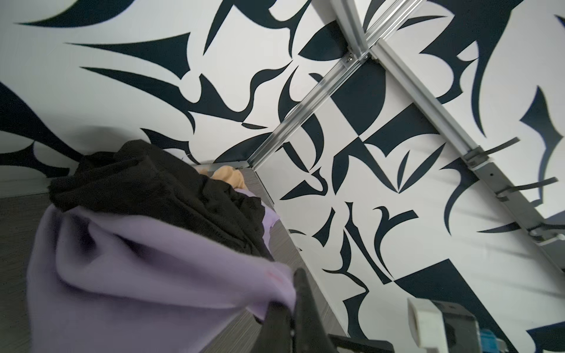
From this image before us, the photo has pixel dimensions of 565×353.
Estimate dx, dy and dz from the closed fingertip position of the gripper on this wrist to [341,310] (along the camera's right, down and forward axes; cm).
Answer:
(14.9, 33.1, 47.3)

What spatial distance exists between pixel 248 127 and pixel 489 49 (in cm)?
51.9

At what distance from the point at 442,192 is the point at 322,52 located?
0.39 m

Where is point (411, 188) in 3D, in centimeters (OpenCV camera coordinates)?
(28.5, 4.3, 46.1)

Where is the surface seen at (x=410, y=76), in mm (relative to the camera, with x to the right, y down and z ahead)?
(258, -185, 422)

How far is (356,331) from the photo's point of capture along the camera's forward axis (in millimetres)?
552

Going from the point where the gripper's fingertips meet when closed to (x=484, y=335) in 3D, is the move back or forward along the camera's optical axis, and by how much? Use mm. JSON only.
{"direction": "forward", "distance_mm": 69}

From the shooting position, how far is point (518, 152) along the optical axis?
0.38 metres

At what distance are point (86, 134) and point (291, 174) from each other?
0.45 metres

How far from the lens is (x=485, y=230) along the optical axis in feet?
1.33

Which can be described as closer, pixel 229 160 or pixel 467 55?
pixel 467 55

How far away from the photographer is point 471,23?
39.3 centimetres

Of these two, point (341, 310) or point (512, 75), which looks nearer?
point (512, 75)

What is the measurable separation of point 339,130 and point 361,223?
23.9cm

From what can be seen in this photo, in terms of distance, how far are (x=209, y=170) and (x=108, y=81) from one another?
0.28m

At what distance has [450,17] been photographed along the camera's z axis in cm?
40.7

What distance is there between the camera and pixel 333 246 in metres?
0.56

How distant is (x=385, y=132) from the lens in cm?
47.9

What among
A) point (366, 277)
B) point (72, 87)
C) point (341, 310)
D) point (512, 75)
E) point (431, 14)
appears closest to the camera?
point (72, 87)

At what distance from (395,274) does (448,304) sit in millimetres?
358

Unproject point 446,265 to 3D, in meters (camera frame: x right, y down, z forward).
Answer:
(0.351, 0.202, 0.442)

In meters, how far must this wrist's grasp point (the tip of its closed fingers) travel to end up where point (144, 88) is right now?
0.30

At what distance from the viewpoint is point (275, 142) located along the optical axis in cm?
60.2

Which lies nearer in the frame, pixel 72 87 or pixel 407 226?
pixel 72 87

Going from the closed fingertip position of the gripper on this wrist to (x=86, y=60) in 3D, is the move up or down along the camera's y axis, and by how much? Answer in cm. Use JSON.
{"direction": "up", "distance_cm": 15.7}

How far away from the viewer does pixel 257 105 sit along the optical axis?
0.45 metres

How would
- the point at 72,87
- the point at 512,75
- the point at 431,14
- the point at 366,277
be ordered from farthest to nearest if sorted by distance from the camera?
the point at 366,277 → the point at 431,14 → the point at 512,75 → the point at 72,87
